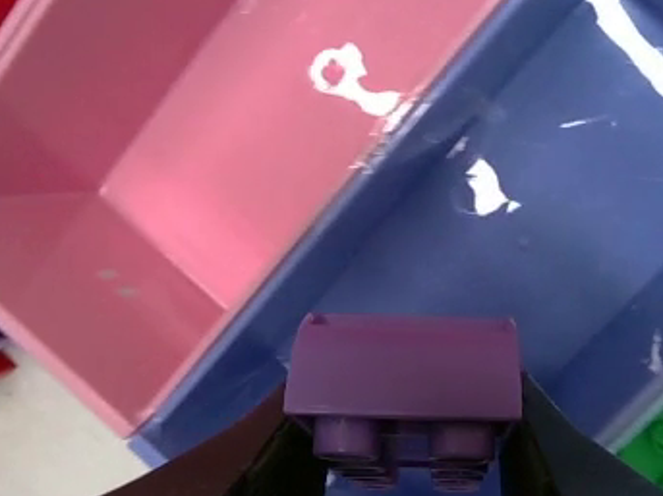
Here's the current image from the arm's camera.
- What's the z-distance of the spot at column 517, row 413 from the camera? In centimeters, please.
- Roughly 9.6 centimeters from the viewpoint.
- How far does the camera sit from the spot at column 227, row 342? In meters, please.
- Looks like 0.168 meters.
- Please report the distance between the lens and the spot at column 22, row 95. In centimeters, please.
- It's roughly 18.6 centimeters from the lens.
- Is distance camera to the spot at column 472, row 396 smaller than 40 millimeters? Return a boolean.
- false
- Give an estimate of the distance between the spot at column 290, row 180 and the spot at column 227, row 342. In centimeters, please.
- Approximately 7.6 centimeters.
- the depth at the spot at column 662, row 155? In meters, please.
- Approximately 0.200 meters.
